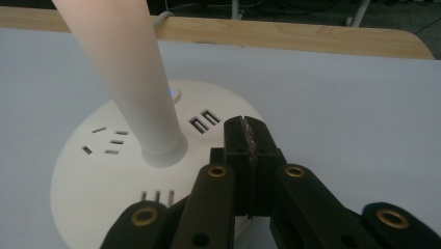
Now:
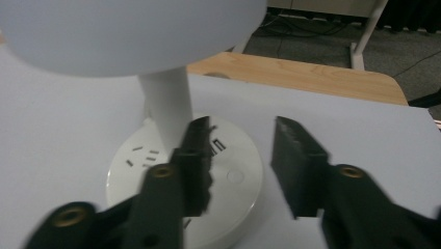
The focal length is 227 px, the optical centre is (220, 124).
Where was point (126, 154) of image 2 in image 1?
[83, 137]
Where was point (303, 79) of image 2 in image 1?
[307, 42]
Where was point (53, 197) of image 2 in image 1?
out of view
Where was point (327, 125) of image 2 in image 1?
[345, 88]
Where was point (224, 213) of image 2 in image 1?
hidden
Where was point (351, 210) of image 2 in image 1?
on the gripper
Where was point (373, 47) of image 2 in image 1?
[370, 20]
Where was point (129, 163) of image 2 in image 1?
[87, 149]
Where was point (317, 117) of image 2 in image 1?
[332, 80]
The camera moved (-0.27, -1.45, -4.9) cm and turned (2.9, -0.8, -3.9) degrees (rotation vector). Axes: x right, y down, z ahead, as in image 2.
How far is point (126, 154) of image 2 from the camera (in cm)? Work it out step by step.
Match in image 1: (83, 137)
Lens distortion: small
With the camera's turn undone = (83, 137) rotated by (-2.9, 0.8, 3.9) degrees = (86, 139)
Shift in x = 86 − 126 = -40 px
Pixels from centre = 86 − 220 = -134 px
Depth = (focal length × move right − pixels from centre × move ahead) ÷ shift = (227 × (-0.27) − (-134) × (-4.9)) ÷ (-40) = (-61.29 − 656.6) ÷ (-40) = -717.89 ÷ (-40) = 17.9 cm
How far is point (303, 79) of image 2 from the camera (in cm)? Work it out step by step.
Match in image 1: (307, 42)
Lens distortion: small
With the camera's turn undone = (307, 42) rotated by (-2.9, 0.8, 3.9) degrees = (314, 60)
Shift in y = 60 − 79 = -19 px
Pixels from centre = 60 − 124 = -64 px
Depth = (focal length × move down − pixels from centre × move ahead) ÷ shift = (227 × (-1.45) − (-64) × (-4.9)) ÷ (-19) = (-329.15 − 313.6) ÷ (-19) = -642.75 ÷ (-19) = 33.8 cm
